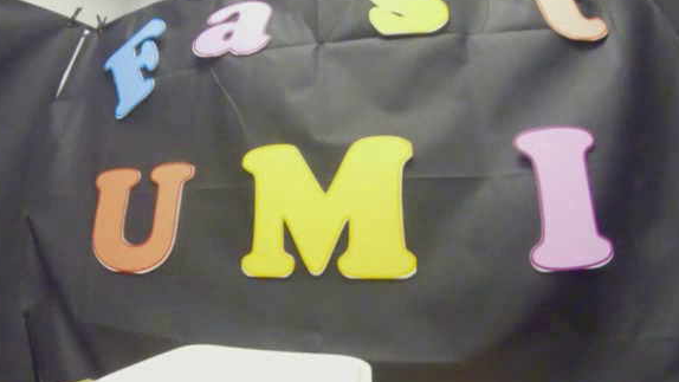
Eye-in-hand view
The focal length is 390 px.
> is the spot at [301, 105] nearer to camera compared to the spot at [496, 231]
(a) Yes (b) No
b
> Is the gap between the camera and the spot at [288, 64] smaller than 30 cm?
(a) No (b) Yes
a
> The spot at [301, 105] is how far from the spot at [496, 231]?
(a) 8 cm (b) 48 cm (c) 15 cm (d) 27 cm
b
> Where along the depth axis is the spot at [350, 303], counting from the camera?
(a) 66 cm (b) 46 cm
a
